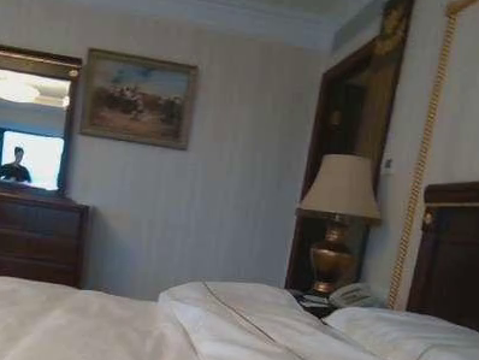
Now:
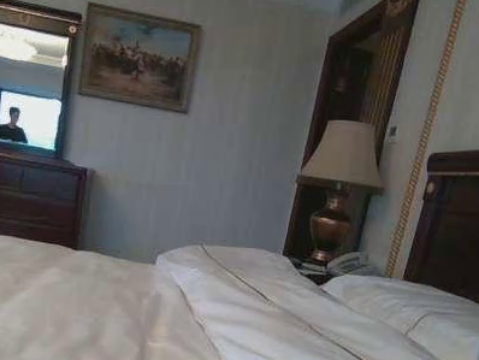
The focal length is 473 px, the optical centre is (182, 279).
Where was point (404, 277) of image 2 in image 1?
[407, 308]
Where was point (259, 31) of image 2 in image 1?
[254, 70]
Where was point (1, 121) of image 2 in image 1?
[5, 160]
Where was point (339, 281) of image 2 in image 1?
[342, 313]
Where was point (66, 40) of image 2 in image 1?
[68, 83]
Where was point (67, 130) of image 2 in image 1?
[69, 169]
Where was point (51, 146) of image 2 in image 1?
[53, 185]
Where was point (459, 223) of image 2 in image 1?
[458, 253]
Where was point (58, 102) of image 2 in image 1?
[60, 142]
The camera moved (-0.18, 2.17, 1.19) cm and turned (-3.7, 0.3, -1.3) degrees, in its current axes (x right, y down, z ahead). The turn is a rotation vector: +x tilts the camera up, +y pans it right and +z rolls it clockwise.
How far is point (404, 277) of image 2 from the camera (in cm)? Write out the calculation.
Match in image 1: (407, 308)
Lens distortion: small
Corrected for the turn = (407, 308) rotated by (3.7, -0.3, 1.3) degrees = (403, 282)
Shift in y = 282 - 277 = 5 px, too small to triangulate
Depth: about 200.7 cm
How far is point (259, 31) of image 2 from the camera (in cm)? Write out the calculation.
Match in image 1: (254, 70)
Lens distortion: small
Corrected for the turn = (254, 70) rotated by (3.7, -0.3, 1.3) degrees = (259, 34)
Shift in y = 34 - 31 = 3 px, too small to triangulate
Depth: about 341.3 cm
